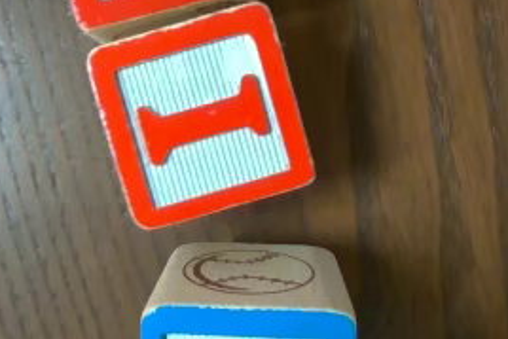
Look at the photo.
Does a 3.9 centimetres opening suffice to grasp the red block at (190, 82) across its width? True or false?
true

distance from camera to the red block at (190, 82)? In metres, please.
0.090 metres

